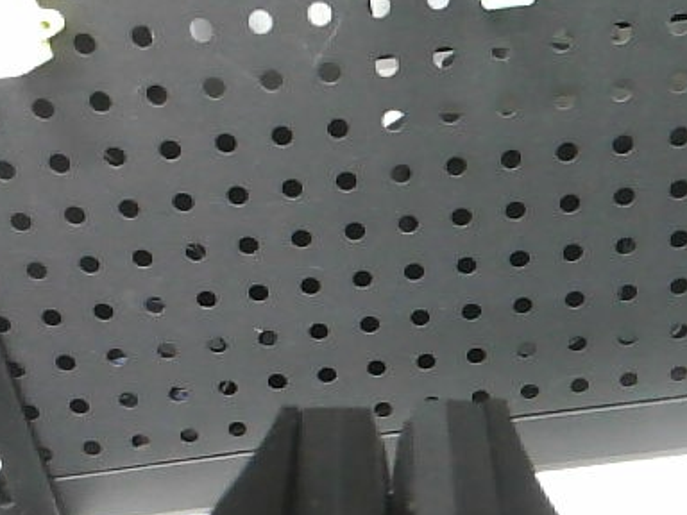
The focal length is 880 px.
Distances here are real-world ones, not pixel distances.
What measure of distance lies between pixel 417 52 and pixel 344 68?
2.1 centimetres

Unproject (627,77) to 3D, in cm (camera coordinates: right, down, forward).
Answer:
(8.1, -5.1, 24.9)

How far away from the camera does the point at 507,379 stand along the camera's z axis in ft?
0.938

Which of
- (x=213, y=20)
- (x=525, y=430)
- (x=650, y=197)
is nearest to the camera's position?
(x=213, y=20)

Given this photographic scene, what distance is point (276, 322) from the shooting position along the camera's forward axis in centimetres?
27.8

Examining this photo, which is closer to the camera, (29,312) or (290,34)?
(290,34)

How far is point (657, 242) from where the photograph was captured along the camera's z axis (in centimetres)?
26.8

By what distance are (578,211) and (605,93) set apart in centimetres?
3.6

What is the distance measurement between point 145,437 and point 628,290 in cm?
16.5

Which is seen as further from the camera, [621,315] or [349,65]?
[621,315]

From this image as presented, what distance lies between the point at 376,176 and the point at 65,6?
0.096m

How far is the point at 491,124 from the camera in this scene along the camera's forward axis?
254 mm

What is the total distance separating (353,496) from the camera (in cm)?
9.4

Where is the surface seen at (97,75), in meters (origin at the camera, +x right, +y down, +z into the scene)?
(-0.067, -0.050, 0.247)

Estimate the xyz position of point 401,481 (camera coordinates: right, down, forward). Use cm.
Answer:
(0.6, 2.4, 9.7)

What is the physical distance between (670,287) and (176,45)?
0.165m

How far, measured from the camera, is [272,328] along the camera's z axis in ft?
0.914

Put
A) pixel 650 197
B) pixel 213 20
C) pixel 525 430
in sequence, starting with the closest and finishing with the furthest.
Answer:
pixel 213 20, pixel 650 197, pixel 525 430

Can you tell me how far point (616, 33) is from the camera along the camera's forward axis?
24.8 cm

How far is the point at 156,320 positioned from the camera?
27.8 centimetres

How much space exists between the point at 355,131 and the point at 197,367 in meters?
0.092

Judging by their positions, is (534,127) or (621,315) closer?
(534,127)

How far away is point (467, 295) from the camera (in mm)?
276
